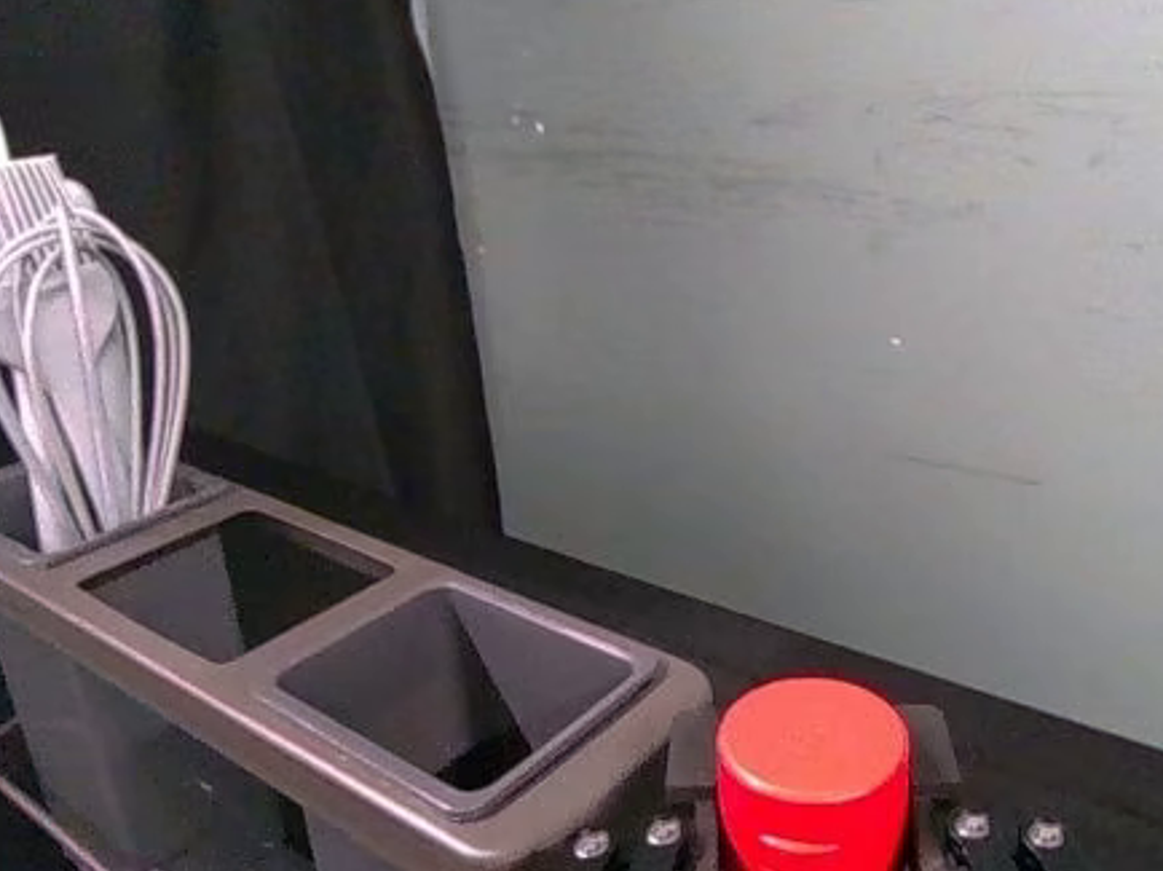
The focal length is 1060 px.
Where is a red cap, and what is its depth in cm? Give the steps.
Location: (810, 746)
Endpoints: (719, 799), (907, 799)
Size in the image = 907 - 719 = 188 px
Real size: about 2.3 cm
Distance = focal length * real size / size in the image = 1060 * 2.3 / 188 = 13.0 cm
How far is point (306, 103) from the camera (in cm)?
85.4
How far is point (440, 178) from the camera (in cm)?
92.8
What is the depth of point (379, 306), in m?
0.946
